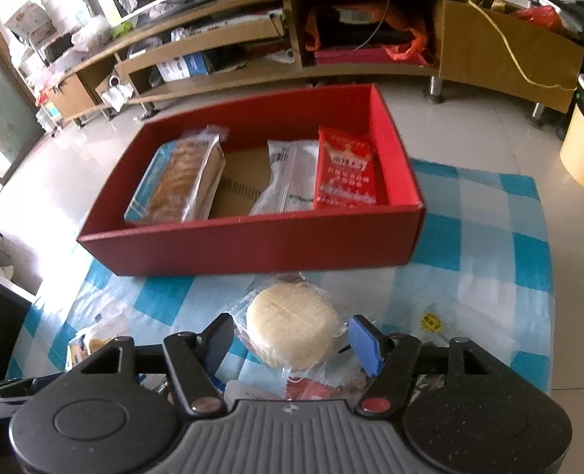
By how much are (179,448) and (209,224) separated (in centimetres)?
15.3

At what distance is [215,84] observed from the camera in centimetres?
83.2

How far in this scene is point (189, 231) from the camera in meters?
0.186

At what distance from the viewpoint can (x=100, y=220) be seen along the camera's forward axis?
0.236 metres

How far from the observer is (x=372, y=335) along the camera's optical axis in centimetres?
9.9

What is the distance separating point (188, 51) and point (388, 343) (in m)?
0.961

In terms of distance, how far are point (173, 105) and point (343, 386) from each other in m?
1.227

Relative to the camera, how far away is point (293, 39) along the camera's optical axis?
26.33 inches

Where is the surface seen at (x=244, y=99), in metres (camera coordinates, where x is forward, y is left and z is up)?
(0.291, 0.052, 0.153)

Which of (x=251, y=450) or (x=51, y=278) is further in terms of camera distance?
(x=51, y=278)

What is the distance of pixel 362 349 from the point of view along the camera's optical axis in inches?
4.11

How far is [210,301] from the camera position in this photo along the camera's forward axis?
9.18 inches

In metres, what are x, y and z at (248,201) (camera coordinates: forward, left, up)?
(0.285, 0.043, 0.036)

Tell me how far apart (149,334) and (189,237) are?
0.353 feet

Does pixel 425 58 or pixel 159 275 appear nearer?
pixel 159 275

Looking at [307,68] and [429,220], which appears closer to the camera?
[429,220]

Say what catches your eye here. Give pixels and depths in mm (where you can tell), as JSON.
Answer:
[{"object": "yellow bin", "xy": [576, 148]}, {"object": "red packet", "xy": [346, 170], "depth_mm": 260}, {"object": "biscuit pack", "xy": [176, 182], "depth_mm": 244}, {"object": "red box", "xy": [249, 248], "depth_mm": 203}, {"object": "wrapped round pale cake", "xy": [292, 328], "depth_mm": 141}, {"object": "white packet", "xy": [288, 178], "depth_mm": 256}]

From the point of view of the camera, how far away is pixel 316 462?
1.51 inches
